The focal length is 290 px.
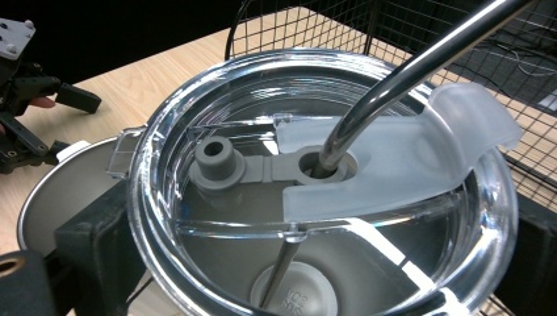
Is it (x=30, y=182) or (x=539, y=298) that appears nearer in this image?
(x=539, y=298)

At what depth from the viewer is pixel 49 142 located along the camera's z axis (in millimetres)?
316

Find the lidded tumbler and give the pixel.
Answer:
(315,191)

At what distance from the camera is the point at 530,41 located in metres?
1.58

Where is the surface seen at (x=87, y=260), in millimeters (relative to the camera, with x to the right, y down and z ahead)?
(-38, 20, 56)

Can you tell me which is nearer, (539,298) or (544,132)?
(539,298)

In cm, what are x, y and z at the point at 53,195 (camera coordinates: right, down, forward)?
(-12.6, 2.1, 15.9)

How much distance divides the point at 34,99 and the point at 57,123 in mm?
39

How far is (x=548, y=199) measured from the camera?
0.868 ft

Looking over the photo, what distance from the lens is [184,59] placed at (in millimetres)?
424

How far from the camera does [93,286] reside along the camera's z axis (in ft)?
0.19

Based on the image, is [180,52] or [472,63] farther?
[472,63]

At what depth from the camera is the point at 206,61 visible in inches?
16.57

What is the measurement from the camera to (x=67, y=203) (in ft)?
0.55

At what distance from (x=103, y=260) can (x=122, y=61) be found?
0.91 meters

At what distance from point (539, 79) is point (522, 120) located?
155.9 centimetres

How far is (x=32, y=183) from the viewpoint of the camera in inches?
10.89

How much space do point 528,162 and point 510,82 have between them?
4.856ft
